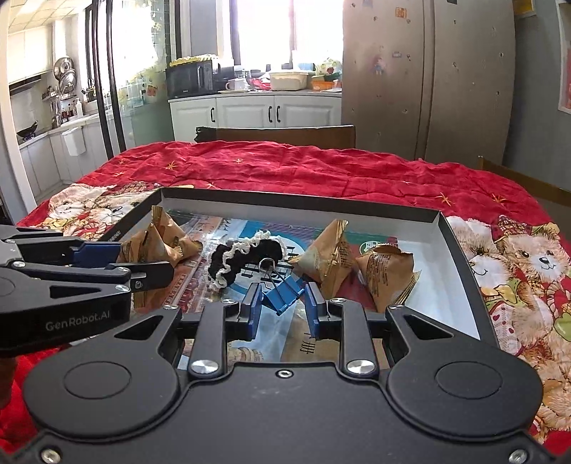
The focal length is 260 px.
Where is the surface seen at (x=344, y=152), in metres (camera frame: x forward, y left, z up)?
(0.489, -0.116, 0.137)

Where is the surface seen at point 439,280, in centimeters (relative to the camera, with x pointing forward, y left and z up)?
(20.2, -13.7, -4.9)

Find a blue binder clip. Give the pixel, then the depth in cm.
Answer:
(282, 294), 13.4 cm

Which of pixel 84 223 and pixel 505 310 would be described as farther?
pixel 84 223

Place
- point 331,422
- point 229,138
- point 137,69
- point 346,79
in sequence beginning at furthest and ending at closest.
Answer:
point 137,69, point 346,79, point 229,138, point 331,422

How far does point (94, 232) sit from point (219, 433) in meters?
0.348

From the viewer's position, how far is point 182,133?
1.962m

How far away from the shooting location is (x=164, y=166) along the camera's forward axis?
47.2 cm

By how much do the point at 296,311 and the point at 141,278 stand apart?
0.109 meters

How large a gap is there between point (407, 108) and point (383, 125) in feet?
0.511

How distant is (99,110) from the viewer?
1.368m

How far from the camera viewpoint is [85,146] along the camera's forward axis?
2131 millimetres

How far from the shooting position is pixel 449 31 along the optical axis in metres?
0.807

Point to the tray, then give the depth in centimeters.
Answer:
(296, 203), 27.1 centimeters

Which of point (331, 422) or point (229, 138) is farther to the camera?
point (229, 138)

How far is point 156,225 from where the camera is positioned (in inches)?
8.29

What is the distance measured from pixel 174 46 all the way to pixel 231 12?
581mm

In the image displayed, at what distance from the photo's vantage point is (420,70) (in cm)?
97.3

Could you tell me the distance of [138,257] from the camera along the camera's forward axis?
16.1cm
